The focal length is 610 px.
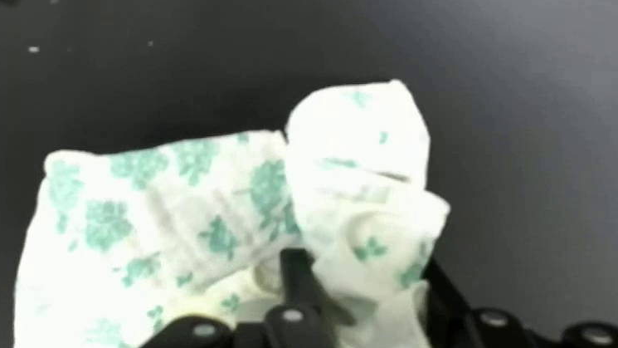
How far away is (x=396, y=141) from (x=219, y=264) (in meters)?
0.053

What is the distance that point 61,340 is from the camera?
14.3 centimetres

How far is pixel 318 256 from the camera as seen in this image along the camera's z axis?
14.6 cm

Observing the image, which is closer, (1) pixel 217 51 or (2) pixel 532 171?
(1) pixel 217 51

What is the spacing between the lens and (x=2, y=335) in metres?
0.170

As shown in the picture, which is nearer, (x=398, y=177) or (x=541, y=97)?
(x=398, y=177)

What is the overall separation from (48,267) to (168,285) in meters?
0.030

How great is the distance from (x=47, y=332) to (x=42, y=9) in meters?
0.079

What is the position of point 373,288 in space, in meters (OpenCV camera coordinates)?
(0.015, 0.027, 0.144)

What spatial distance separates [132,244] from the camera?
5.75 inches

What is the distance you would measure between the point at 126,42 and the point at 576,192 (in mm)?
130

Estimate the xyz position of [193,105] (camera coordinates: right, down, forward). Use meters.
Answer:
(-0.030, -0.018, 0.158)

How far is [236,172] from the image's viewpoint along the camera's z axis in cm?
15.3

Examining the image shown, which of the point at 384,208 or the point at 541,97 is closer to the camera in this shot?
the point at 384,208

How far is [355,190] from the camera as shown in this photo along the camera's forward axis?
145mm

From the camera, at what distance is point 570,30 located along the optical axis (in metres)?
0.166

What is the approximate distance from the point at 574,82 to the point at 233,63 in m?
0.090

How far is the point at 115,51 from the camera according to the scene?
5.96 inches

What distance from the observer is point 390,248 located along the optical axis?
0.145 metres

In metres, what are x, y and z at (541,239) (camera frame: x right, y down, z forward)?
(0.067, 0.019, 0.184)
